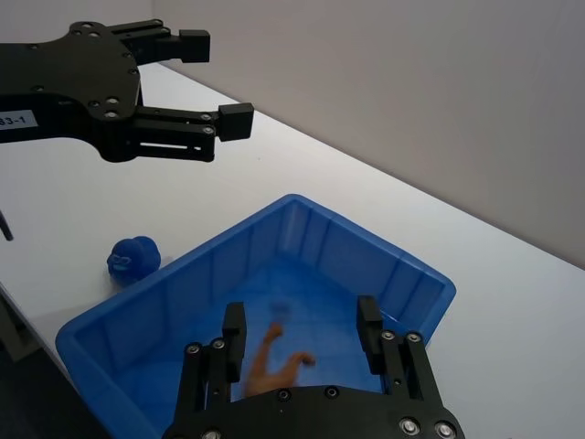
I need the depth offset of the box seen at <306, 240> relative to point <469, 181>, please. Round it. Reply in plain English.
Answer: About -16 centimetres.
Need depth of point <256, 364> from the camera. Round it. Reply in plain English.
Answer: Somewhere near 29 centimetres.
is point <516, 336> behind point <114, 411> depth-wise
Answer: yes
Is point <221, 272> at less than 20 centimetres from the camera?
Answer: no
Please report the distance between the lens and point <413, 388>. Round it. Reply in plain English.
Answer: Maybe 13 centimetres.
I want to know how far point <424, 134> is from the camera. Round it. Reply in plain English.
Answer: About 53 centimetres.
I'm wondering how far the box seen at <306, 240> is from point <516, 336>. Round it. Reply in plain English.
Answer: Roughly 23 centimetres.
